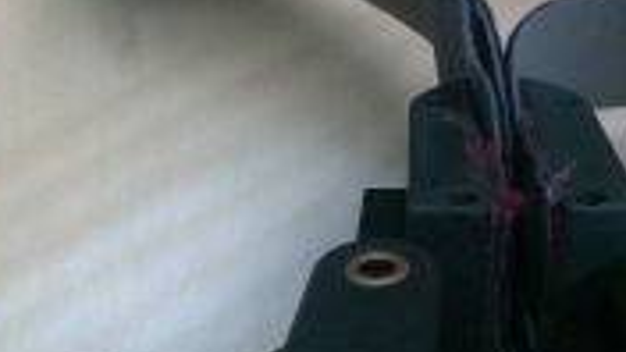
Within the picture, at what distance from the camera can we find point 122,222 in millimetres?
139

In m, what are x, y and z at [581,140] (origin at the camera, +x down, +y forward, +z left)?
(-0.004, 0.086, -0.031)

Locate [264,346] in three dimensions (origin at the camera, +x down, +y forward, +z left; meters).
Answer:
(0.026, 0.124, 0.007)

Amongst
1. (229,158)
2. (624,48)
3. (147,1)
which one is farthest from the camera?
(147,1)

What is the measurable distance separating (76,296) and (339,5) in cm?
7.1

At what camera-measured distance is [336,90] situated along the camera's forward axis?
14.3cm

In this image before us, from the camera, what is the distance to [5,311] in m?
0.14

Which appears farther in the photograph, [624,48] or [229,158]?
[229,158]

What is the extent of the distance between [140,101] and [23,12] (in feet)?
0.12

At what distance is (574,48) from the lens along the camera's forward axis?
4.59 inches

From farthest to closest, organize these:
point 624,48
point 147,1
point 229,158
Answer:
point 147,1
point 229,158
point 624,48

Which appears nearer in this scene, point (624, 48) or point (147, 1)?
point (624, 48)

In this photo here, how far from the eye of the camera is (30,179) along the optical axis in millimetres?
146

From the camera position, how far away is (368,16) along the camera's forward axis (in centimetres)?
14.9

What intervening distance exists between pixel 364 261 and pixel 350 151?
6.4 centimetres

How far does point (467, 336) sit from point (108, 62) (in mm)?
103

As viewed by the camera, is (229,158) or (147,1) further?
(147,1)

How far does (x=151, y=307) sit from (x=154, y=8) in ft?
0.21

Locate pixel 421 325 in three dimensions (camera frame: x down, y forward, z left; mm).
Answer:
(12, 65, -9)

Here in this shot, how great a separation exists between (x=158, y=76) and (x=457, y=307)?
92 millimetres

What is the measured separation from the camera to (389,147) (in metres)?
0.13

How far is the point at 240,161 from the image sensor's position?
140 mm

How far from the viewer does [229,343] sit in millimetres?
126
